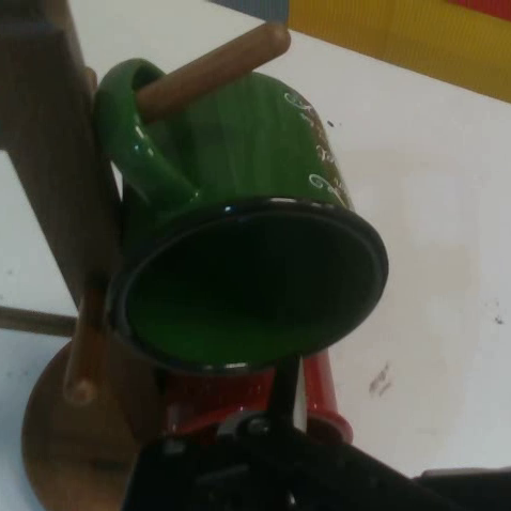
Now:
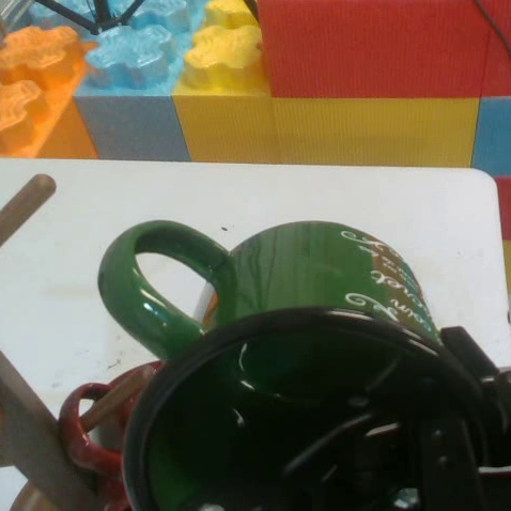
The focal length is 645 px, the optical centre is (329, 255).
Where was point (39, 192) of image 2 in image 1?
[270, 47]
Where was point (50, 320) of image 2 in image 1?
hidden
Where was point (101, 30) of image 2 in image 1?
out of view
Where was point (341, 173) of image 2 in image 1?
[470, 99]
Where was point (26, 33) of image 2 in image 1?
out of view
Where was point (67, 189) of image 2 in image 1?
[167, 24]
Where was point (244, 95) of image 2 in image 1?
out of view
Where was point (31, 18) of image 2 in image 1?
out of view
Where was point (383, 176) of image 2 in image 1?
out of view
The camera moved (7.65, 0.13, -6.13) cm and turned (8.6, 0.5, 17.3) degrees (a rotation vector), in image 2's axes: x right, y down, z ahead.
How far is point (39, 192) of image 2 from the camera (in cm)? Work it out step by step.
Match in image 1: (270, 47)
Lens distortion: small
With the camera's turn undone = (270, 47) rotated by (-8.6, -0.5, -17.3) degrees = (223, 175)
Shift in x = 223 - 39 = 184 px
Pixels from centre = 223 - 329 = -106 px
Depth = (focal length * move right - pixels from centre * move ahead) / shift = (645 * 7.65 - (-106) * (-6.13)) / 184 = (4934.25 - 649.78) / 184 = 4284.47 / 184 = 23.3 cm
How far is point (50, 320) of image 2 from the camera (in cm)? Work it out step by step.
Match in image 1: hidden, so can't triangulate
Depth by eye ~ 57.8 cm
